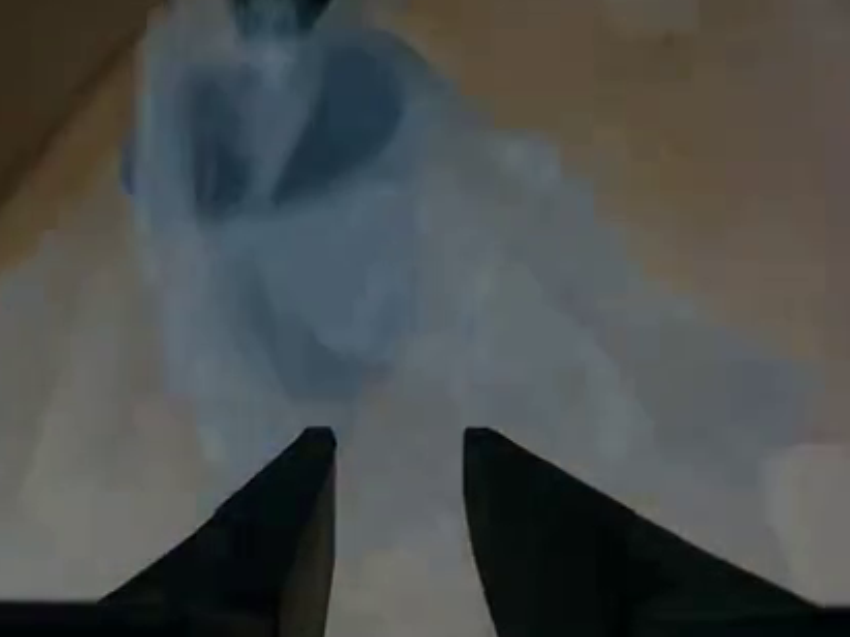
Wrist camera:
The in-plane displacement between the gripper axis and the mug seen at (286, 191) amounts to 0.034 meters to the left and 0.012 meters up.
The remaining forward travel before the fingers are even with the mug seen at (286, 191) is 0.237 meters.
